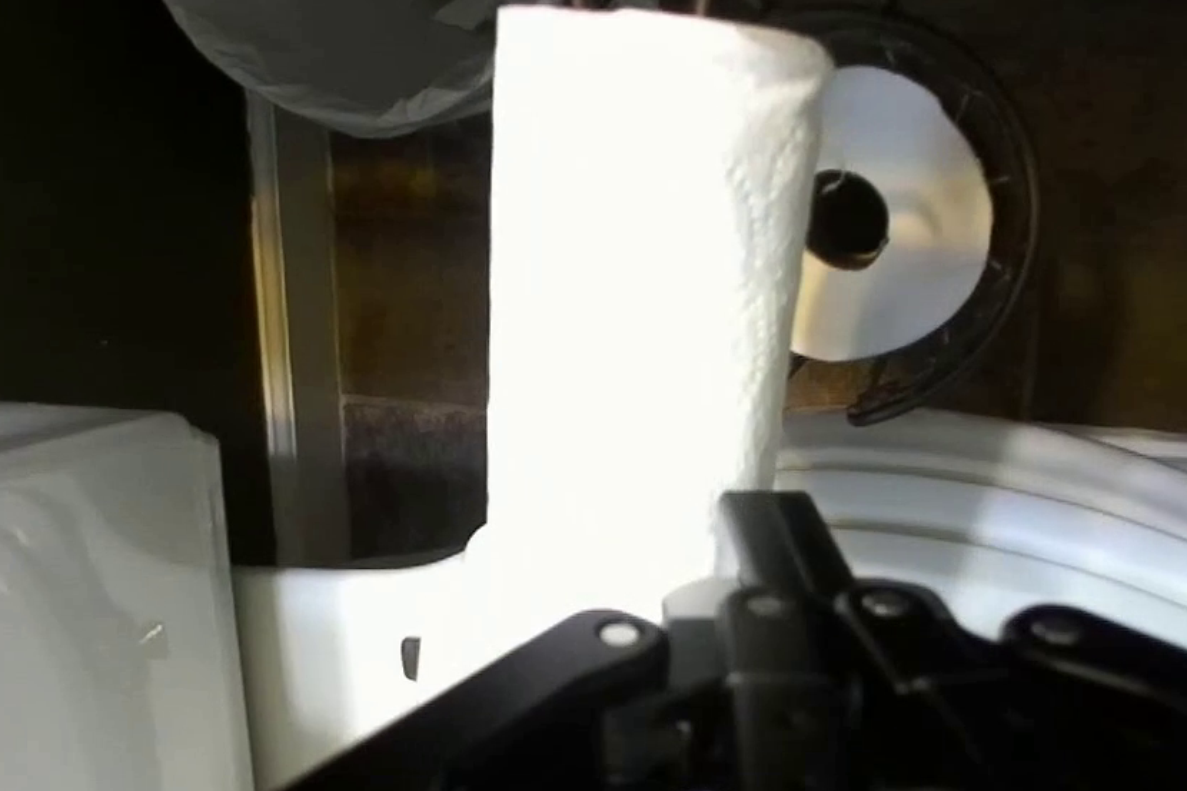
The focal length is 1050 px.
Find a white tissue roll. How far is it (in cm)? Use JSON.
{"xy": [655, 103], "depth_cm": 16.2}
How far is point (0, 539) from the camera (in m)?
0.395
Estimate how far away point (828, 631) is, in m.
0.123
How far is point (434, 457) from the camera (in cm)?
88.9
